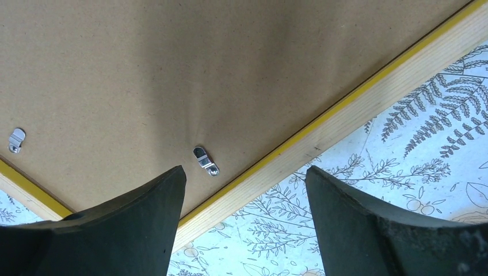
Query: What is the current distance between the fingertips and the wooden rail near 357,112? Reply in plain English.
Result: Around 7cm, I'd say.
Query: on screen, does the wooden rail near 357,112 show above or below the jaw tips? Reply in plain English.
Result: In the 2D image, the wooden rail near 357,112 is above the jaw tips.
